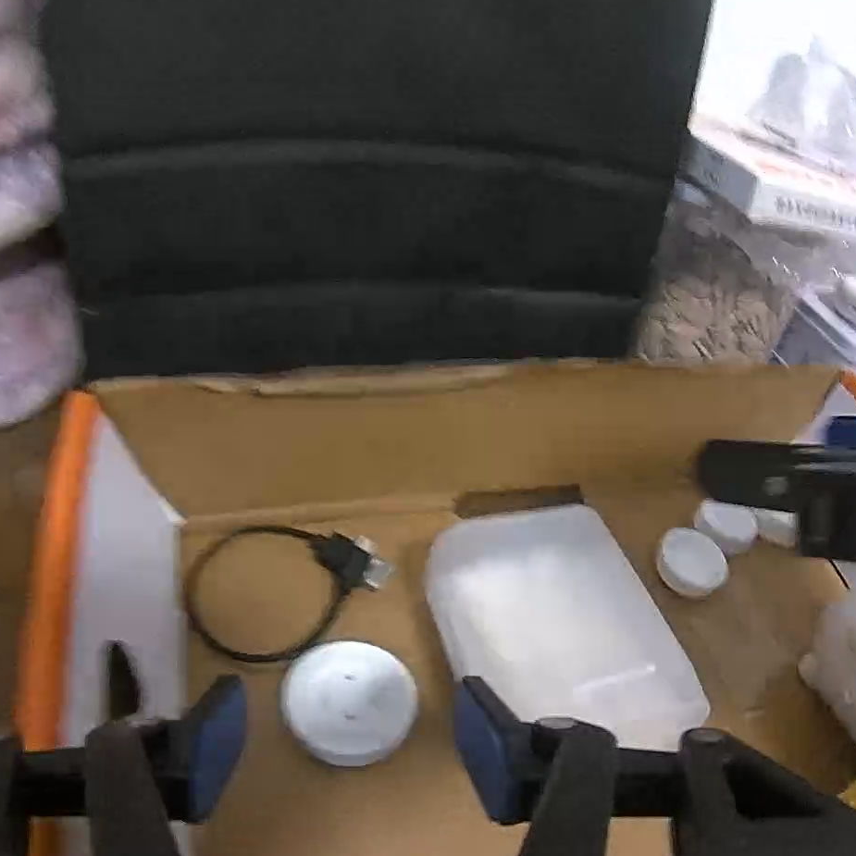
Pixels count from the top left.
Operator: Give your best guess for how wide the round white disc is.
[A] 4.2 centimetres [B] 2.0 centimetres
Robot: [A] 4.2 centimetres
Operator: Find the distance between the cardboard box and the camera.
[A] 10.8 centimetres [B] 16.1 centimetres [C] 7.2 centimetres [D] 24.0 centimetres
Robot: [D] 24.0 centimetres
